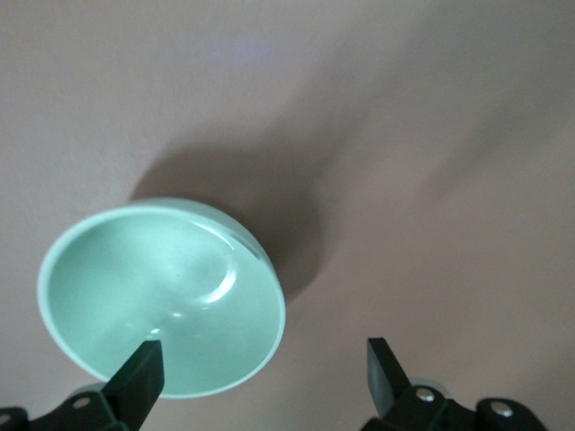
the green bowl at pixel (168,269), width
123 millimetres
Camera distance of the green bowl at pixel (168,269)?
228 millimetres
